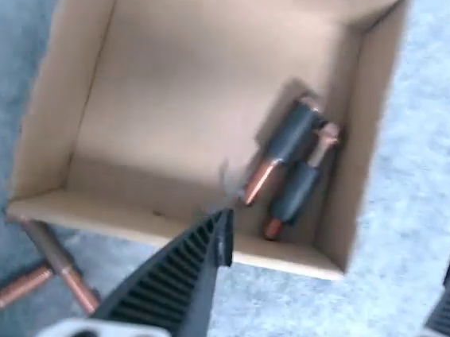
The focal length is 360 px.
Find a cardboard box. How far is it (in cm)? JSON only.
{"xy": [172, 60], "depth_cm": 22.1}
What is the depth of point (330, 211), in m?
0.213
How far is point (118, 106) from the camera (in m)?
0.216
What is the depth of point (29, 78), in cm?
21.2
